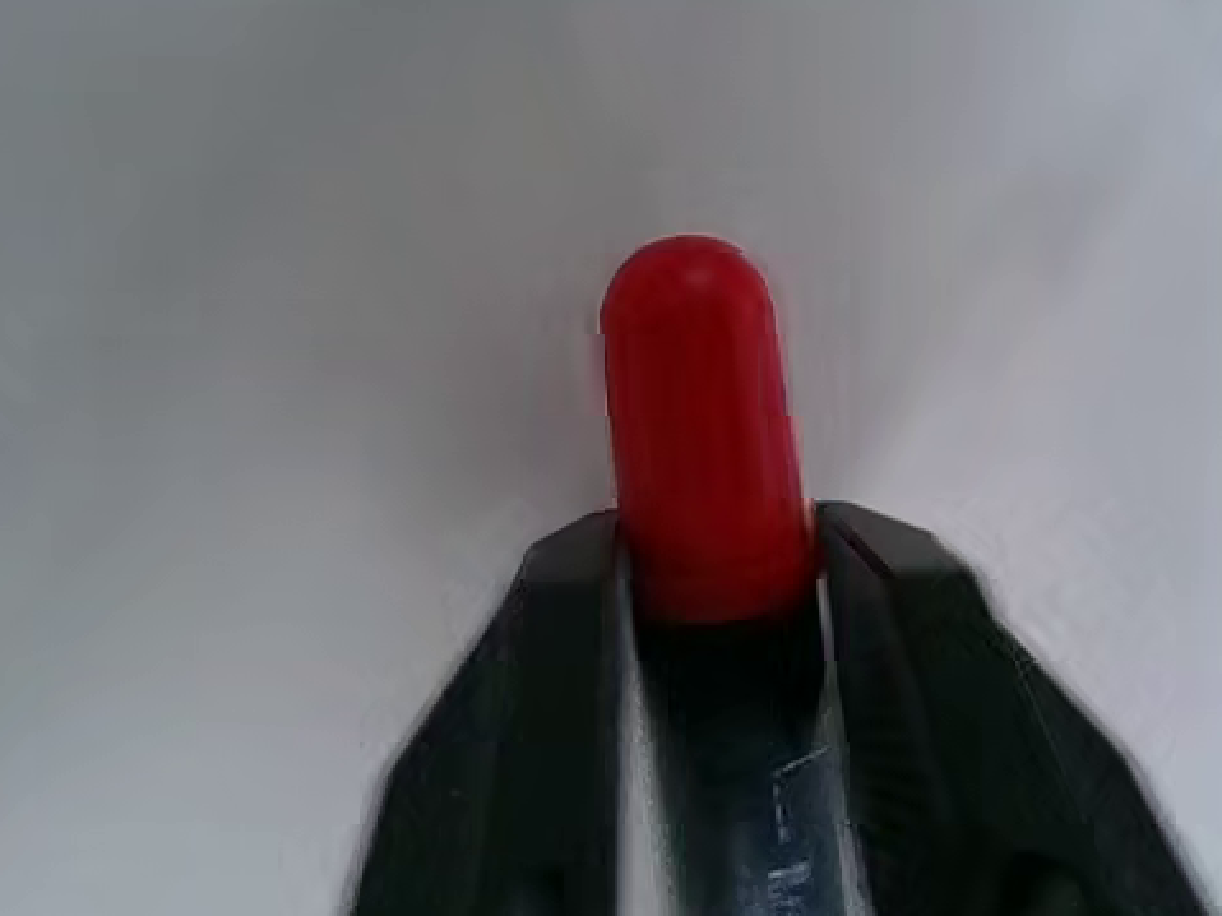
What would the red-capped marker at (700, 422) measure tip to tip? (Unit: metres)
Approx. 0.03 m

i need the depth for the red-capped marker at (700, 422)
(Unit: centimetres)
Approx. 9 cm

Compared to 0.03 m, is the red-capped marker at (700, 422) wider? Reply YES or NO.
NO

